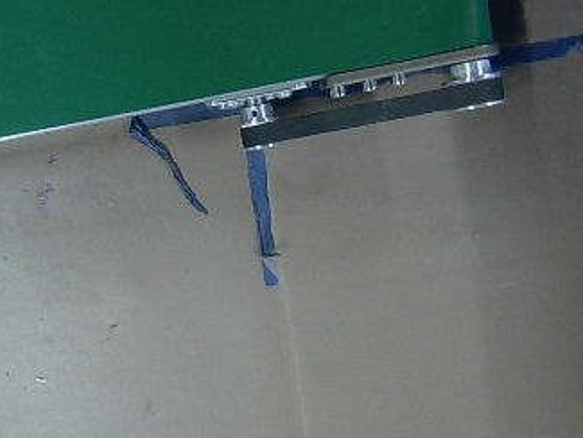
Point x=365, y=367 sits 48.0 centimeters from the camera.
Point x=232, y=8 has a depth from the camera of 38.2 centimeters.
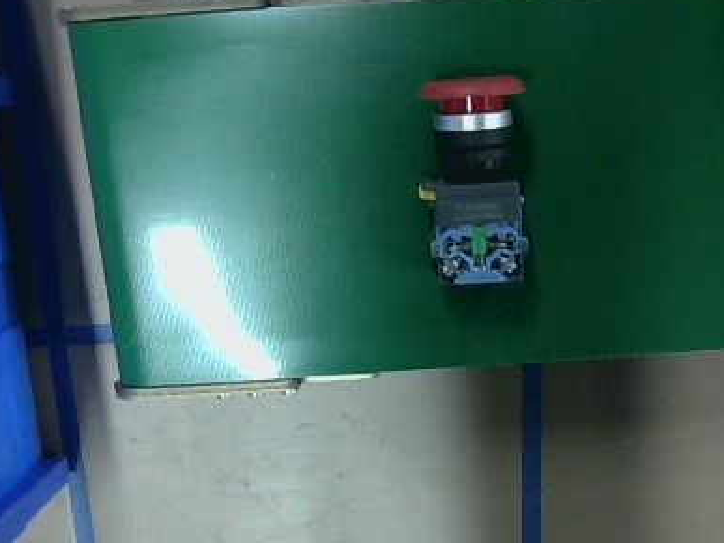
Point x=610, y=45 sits 34.5 centimeters from the camera.
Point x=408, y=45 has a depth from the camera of 34.9 centimeters.
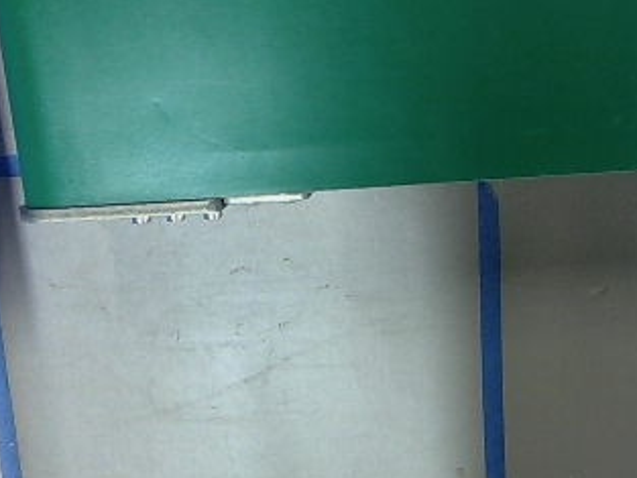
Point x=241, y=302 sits 45.7 centimeters from the camera.
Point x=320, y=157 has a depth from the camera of 36.9 centimeters.
